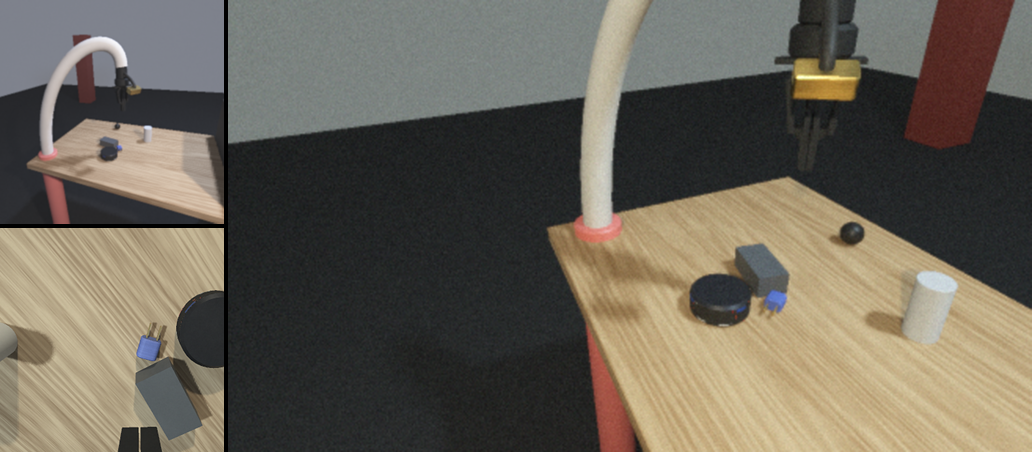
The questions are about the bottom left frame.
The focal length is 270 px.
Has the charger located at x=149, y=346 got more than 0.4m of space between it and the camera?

No.

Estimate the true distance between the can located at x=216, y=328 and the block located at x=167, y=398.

0.099m.

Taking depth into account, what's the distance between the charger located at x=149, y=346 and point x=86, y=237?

0.136m.

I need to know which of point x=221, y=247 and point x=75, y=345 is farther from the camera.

Point x=75, y=345.

